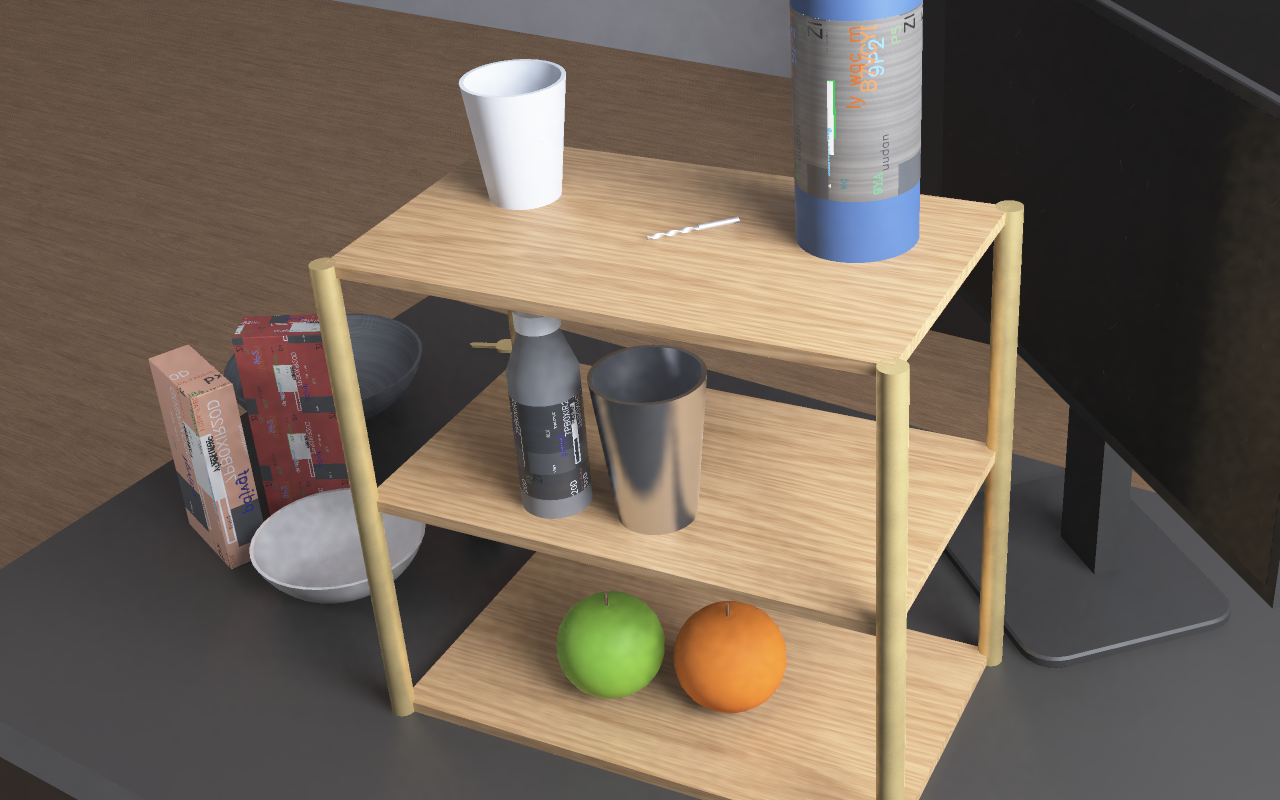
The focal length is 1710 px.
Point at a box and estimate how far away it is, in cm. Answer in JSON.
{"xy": [290, 406], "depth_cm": 141.8}
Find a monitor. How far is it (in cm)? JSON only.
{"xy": [1124, 311], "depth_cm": 117.9}
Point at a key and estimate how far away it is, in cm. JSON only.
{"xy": [499, 345], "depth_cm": 173.1}
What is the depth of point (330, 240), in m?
4.117
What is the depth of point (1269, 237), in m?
0.993
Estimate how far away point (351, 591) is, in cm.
134.2
